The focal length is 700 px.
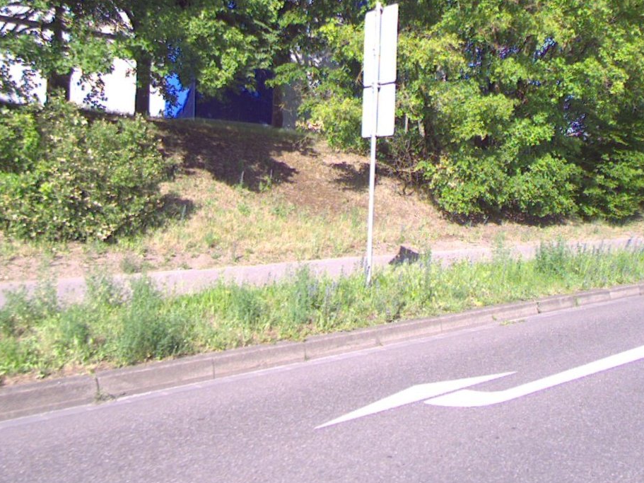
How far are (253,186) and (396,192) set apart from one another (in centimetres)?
442

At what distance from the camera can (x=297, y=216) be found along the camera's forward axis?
14267mm

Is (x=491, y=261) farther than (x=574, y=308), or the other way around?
(x=491, y=261)

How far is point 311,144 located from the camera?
1891 cm

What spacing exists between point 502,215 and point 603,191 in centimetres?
517

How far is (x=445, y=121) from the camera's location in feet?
55.6

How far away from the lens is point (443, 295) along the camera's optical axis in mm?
8574

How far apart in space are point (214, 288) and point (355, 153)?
1261cm

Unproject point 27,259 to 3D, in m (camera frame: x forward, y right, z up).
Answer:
(9.19, -3.92, -0.23)

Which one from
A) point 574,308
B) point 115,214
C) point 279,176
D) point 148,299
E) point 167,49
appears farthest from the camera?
point 279,176

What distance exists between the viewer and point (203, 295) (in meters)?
7.59

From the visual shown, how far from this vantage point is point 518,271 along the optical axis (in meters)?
10.0

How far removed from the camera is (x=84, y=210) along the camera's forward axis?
10.3 m

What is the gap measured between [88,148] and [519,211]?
12969mm

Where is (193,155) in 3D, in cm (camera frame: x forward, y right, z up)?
(1544, -288, 185)

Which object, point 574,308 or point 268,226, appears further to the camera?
point 268,226

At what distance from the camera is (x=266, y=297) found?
7.61 meters

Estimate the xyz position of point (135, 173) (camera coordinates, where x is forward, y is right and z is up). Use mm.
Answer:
(10889, -2957, 1034)

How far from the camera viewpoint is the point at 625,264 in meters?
12.0

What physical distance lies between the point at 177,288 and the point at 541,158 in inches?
514

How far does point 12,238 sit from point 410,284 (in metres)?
5.60

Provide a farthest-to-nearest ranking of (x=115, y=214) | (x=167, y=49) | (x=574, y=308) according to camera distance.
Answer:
1. (x=167, y=49)
2. (x=115, y=214)
3. (x=574, y=308)

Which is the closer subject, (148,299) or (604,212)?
(148,299)
